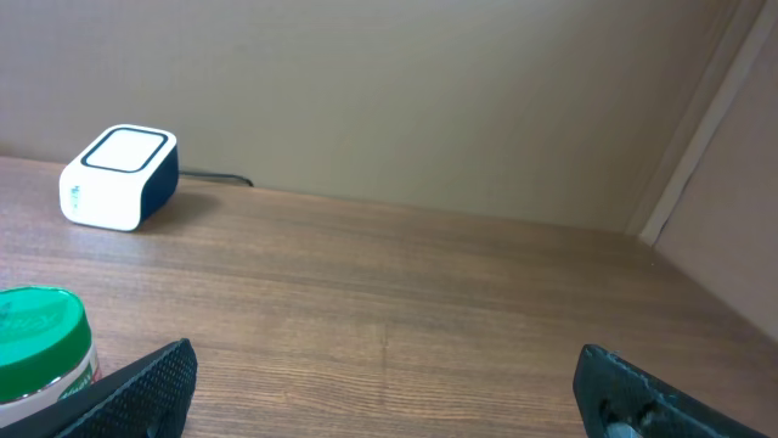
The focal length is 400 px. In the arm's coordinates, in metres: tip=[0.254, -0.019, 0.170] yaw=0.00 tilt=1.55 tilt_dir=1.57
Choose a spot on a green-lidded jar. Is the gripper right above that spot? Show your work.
Green-lidded jar: at (50, 366)
Spot straight below the gripper: below the image
Offset right in the image ≈ -0.158 m
Offset up in the image ≈ 0.077 m
Image right, in the arm's axes = (cos(yaw), sin(yaw)) = (cos(0.00), sin(0.00)) = (1.000, 0.000)
Image up, in the arm's axes = (-sin(yaw), cos(yaw)) = (0.000, 1.000)
Move = offset right × image right + offset up × image up = -0.158 × (1.000, 0.000) + 0.077 × (0.000, 1.000) = (-0.158, 0.077) m
New position = tip + move = (0.254, -0.019) + (-0.158, 0.077) = (0.096, 0.058) m
Distance to move = √((-0.158)² + 0.077²) = 0.176 m
Lined up (within 0.02 m)? 0.176 ≥ 0.02, so no
